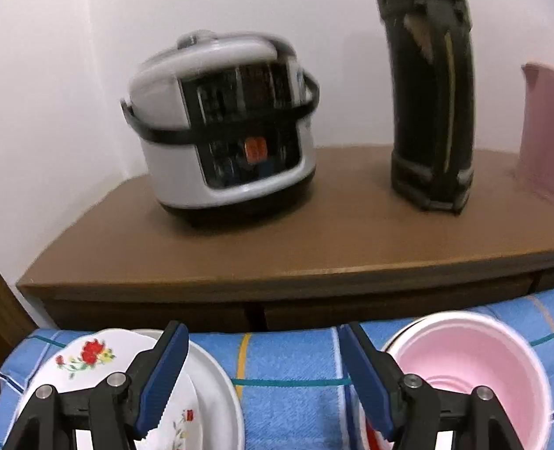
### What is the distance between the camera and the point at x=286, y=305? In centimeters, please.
23.6

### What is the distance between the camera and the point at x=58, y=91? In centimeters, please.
34.4

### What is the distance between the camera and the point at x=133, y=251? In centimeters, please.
28.1

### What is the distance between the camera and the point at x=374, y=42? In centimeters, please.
43.3

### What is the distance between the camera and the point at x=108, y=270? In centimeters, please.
25.3

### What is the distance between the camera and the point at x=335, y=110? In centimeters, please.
51.4

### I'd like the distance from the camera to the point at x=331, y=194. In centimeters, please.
33.8

